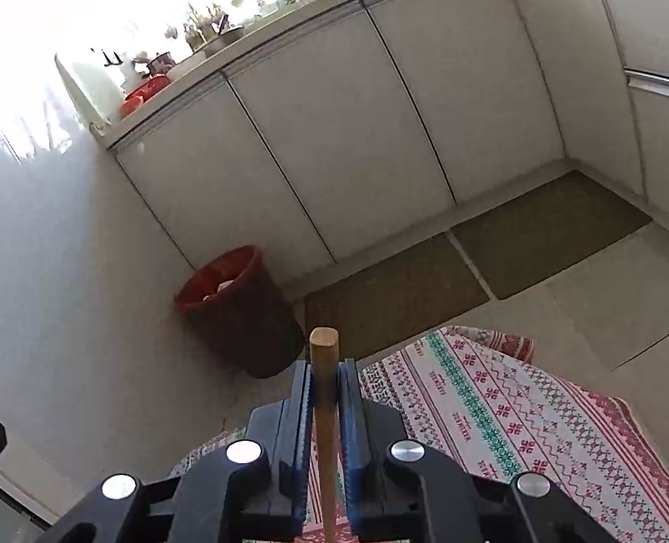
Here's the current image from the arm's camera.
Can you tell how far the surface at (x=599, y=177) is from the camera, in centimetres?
96.0 centimetres.
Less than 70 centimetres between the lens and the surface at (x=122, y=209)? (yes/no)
No.
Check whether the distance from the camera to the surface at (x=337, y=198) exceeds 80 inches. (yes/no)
No.
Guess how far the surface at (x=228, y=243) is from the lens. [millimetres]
1163 millimetres.
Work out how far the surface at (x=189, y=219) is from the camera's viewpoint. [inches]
43.9 inches.
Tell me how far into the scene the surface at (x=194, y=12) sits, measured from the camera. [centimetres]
129.8 centimetres.
